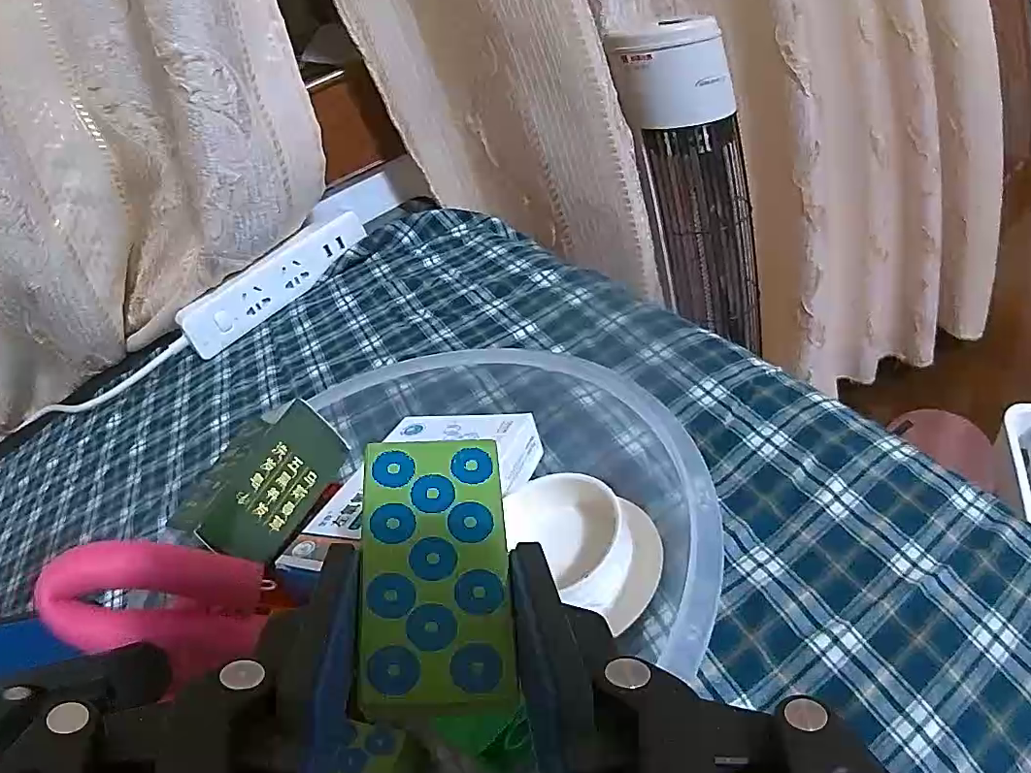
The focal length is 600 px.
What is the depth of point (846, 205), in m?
0.733
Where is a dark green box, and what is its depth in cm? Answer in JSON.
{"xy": [272, 473], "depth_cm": 20.9}
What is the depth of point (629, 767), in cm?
6.3
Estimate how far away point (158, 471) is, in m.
0.361
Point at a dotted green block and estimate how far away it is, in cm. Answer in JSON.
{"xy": [434, 627], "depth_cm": 10.9}
